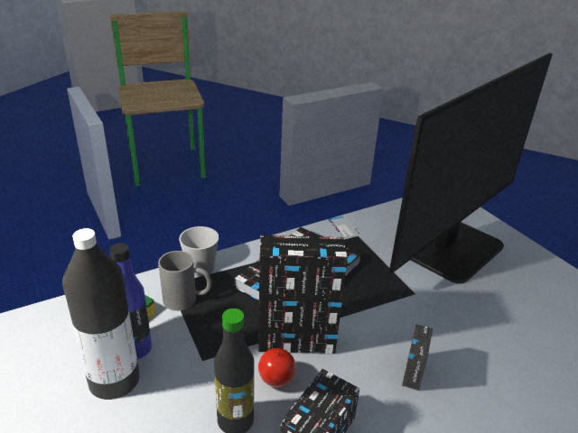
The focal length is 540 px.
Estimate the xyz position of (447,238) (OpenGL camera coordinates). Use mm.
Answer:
(366, -51, -1259)

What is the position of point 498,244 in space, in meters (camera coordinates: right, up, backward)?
(0.499, -0.068, -1.300)

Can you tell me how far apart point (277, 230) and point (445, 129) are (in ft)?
5.837

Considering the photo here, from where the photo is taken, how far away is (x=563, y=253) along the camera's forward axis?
2.648 m

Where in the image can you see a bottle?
(234, 376)

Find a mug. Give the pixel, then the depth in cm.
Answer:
(180, 281), 103.8 cm

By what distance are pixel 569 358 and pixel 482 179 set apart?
1.372 feet

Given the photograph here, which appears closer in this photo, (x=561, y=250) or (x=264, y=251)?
(x=264, y=251)

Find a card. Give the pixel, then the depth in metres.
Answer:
[344, 226], 1.354 metres

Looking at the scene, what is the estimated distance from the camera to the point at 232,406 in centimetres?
81.1

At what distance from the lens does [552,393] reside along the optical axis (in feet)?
3.122

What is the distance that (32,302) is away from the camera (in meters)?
2.201

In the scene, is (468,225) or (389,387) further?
(468,225)

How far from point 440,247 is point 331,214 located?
1.588m

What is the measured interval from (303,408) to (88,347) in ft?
1.133

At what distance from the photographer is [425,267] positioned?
1.226 m

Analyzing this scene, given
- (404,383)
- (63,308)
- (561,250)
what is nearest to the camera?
(404,383)

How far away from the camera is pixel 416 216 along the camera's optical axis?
1.052 meters

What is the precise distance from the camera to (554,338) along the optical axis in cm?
106.3

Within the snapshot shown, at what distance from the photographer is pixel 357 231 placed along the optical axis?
134.0 cm
